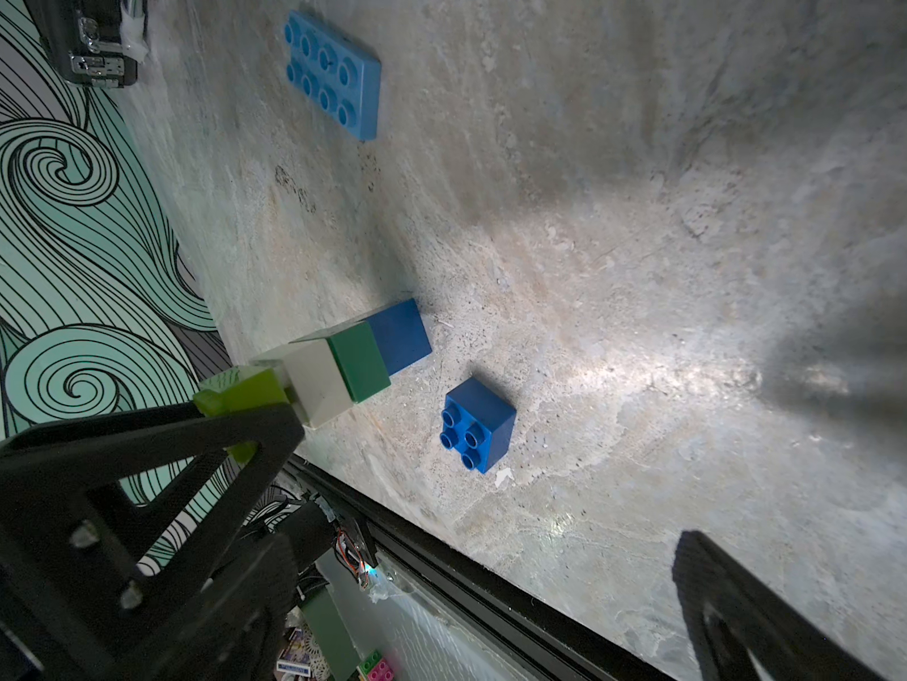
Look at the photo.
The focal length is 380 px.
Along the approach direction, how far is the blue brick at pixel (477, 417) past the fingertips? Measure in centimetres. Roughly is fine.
9 cm

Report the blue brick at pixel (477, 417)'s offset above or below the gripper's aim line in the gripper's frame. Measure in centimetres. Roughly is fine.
3 cm down

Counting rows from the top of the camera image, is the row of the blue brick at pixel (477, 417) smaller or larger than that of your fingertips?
smaller

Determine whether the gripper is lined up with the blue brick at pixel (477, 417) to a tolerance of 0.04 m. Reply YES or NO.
YES

